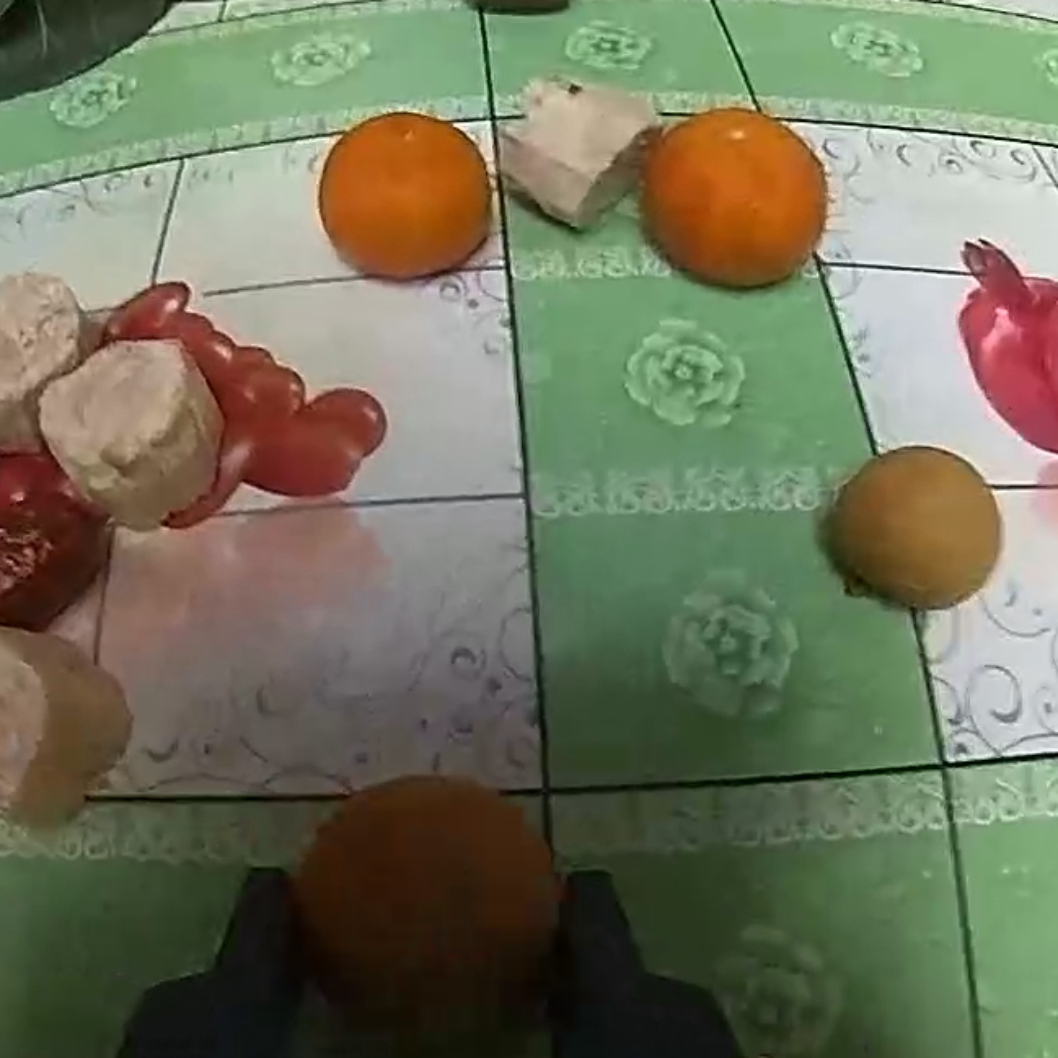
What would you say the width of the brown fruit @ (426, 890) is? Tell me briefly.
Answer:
About 2.9 centimetres, judging by the image.
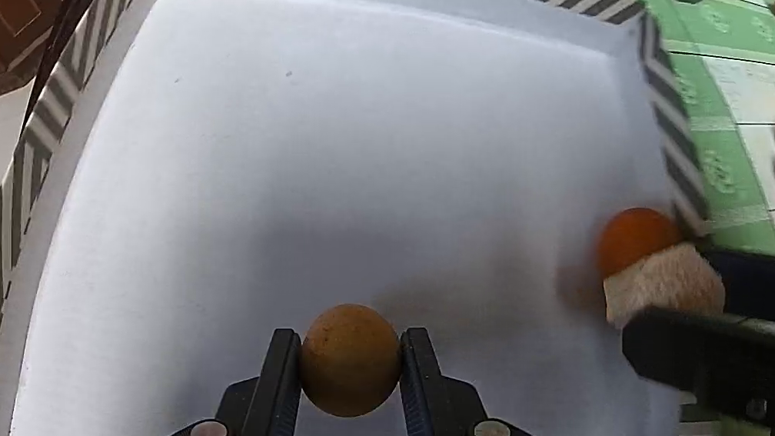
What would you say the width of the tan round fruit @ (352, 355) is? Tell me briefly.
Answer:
About 2.4 centimetres, judging by the image.
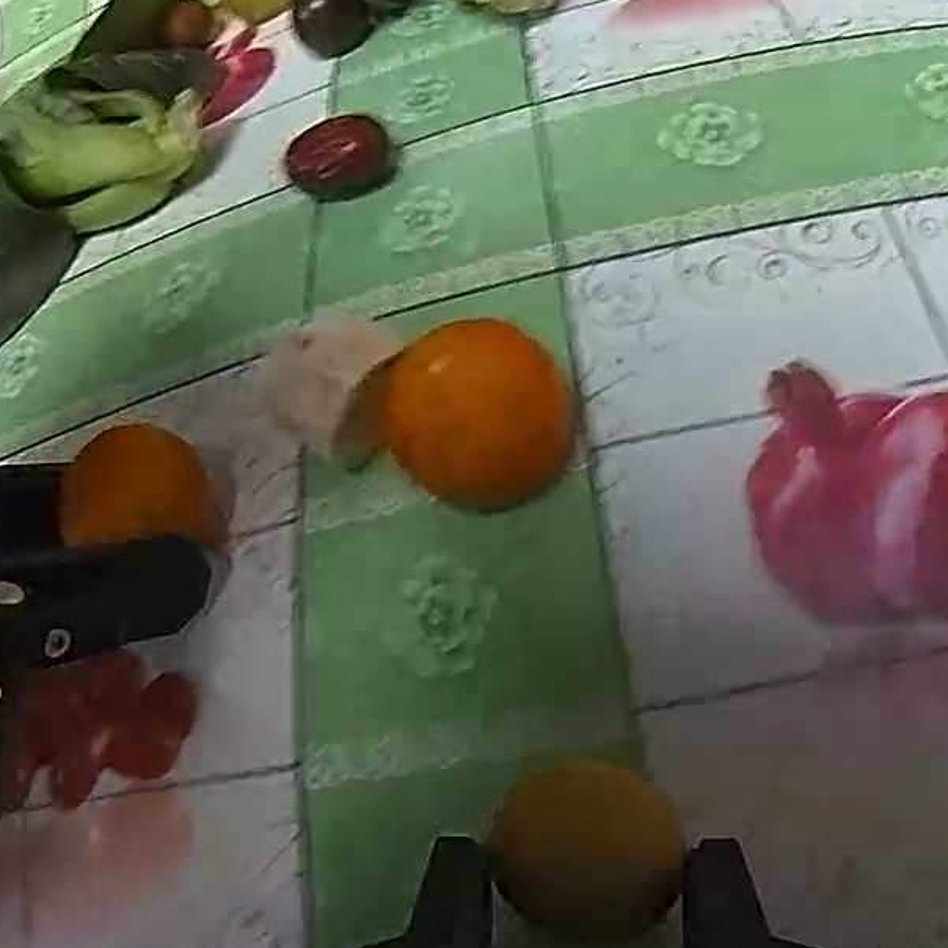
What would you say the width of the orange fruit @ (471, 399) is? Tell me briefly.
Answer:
About 3.1 centimetres, judging by the image.
